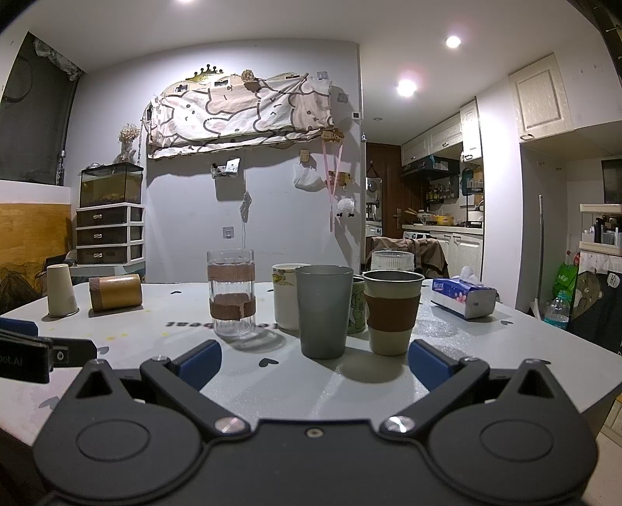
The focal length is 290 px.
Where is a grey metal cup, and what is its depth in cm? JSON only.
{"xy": [325, 287], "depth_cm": 35.1}
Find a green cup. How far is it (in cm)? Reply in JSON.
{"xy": [357, 320], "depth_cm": 46.4}
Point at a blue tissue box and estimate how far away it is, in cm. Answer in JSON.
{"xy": [471, 301], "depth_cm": 49.3}
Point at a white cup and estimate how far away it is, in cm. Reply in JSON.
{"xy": [283, 273], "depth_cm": 45.0}
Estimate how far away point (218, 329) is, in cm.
44.4
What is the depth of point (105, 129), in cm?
122.2
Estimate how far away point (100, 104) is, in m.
1.185
